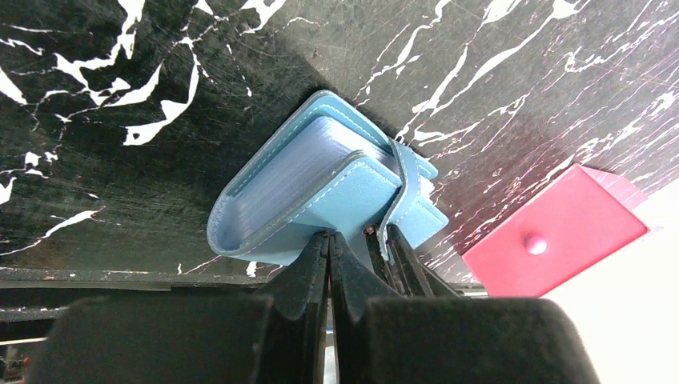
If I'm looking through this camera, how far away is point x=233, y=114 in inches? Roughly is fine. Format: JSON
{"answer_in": 4}
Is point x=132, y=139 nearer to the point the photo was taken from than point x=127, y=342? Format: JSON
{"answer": false}
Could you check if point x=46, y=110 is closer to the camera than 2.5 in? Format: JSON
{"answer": false}
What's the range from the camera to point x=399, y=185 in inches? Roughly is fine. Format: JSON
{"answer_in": 5}
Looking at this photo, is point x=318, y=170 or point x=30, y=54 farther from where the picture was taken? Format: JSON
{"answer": "point x=318, y=170"}
